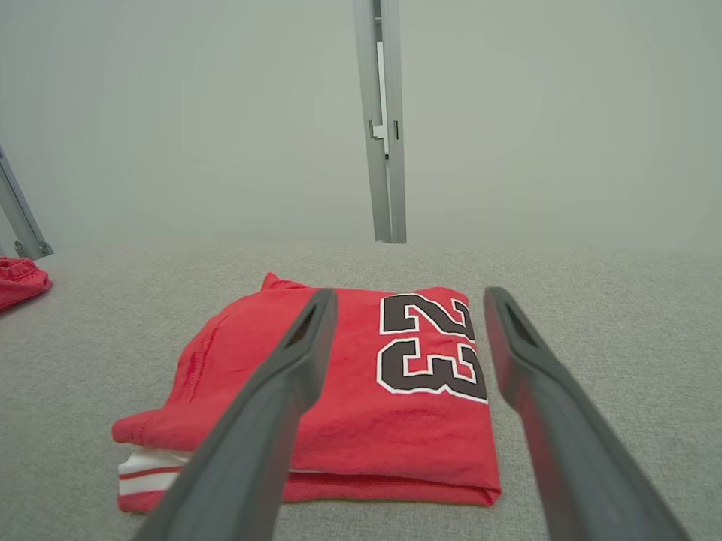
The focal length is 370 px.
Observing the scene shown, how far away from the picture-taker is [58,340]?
1.243ft

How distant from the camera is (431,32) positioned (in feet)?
2.117

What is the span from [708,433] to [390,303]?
8.95 inches

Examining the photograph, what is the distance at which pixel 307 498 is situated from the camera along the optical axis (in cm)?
21.2

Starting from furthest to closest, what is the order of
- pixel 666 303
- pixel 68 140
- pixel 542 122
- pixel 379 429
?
pixel 68 140 > pixel 542 122 > pixel 666 303 > pixel 379 429

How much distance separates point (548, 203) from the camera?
0.721 meters

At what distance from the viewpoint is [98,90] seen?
2.897 ft

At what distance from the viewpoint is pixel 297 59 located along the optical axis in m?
0.739

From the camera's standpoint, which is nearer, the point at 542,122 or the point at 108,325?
the point at 108,325

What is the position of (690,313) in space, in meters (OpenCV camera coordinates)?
(0.308, 0.041, 0.313)

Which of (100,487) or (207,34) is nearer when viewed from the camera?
(100,487)

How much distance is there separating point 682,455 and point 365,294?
0.236 m

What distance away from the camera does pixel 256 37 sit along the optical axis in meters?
0.739

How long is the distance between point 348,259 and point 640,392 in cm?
33.0

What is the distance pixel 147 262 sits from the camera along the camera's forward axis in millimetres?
528

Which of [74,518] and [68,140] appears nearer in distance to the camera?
[74,518]

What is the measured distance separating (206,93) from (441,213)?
56.8 cm

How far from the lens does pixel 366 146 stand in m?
0.781

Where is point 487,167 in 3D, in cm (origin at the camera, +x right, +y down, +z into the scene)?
(25.5, -20.6, 72.3)

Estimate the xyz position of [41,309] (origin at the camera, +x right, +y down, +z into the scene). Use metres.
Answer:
(-0.359, 0.044, 0.441)

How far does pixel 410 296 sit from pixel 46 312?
1.338 ft

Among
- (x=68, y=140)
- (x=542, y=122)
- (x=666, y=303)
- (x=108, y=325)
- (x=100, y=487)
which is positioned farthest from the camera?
(x=68, y=140)

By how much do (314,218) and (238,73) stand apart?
0.336 m
